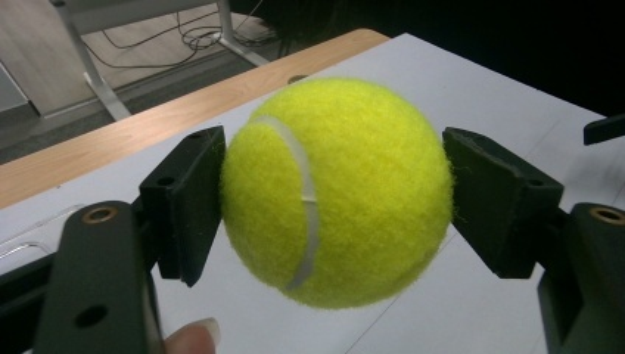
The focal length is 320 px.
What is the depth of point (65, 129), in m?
1.400
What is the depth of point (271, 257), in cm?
8.8
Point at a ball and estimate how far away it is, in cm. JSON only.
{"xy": [335, 192], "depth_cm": 7.9}
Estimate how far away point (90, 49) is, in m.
1.880
